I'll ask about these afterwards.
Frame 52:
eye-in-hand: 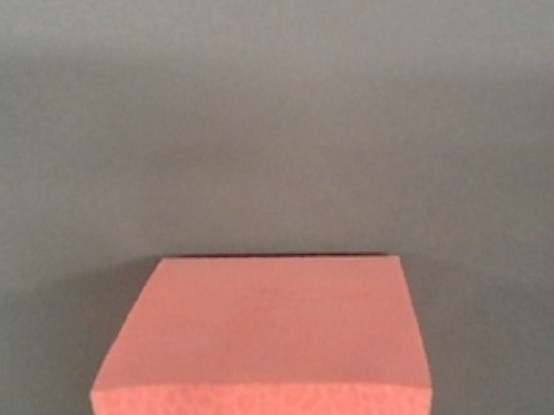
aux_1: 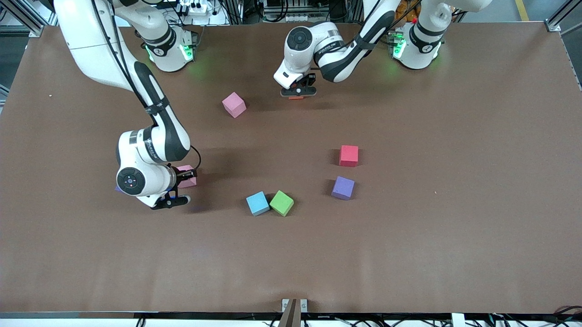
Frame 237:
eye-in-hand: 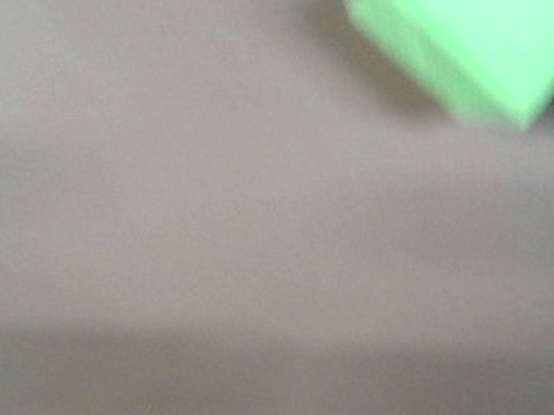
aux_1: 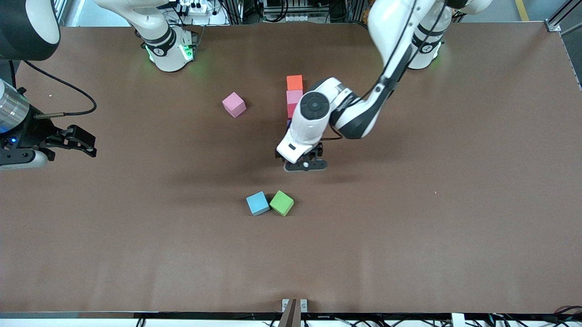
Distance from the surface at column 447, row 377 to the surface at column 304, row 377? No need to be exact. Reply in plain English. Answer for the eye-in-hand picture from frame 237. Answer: Straight-line distance, the surface at column 304, row 377 to the surface at column 447, row 377: 54 mm.
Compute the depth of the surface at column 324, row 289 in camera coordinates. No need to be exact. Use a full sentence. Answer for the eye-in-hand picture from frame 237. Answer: The range from the camera to the surface at column 324, row 289 is 273 mm.
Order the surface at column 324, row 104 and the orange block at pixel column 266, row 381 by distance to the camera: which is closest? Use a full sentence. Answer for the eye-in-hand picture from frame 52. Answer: Between the orange block at pixel column 266, row 381 and the surface at column 324, row 104, the nearer to the camera turns out to be the orange block at pixel column 266, row 381.
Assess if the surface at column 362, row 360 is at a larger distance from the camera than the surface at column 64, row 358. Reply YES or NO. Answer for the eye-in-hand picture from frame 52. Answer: NO
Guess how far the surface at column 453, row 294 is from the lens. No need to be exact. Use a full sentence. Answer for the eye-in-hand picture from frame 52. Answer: Judging by eye, the surface at column 453, row 294 is 190 mm from the camera.
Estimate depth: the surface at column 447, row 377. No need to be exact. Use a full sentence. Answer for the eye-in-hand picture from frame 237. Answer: The surface at column 447, row 377 is at a depth of 281 mm.
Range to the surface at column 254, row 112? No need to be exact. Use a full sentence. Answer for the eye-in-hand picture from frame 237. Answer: The distance from the camera to the surface at column 254, row 112 comes out to 262 mm.
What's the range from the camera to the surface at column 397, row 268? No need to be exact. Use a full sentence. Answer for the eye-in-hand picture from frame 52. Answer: The depth of the surface at column 397, row 268 is 178 mm.
